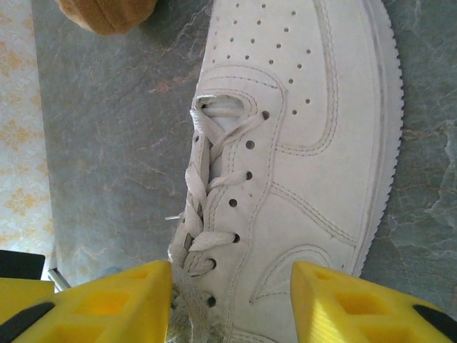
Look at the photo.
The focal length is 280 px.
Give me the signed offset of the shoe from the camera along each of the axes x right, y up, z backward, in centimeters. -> (2.7, 2.6, -11.3)
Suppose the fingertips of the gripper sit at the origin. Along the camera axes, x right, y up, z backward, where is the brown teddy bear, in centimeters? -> (-9.9, 15.2, -11.9)
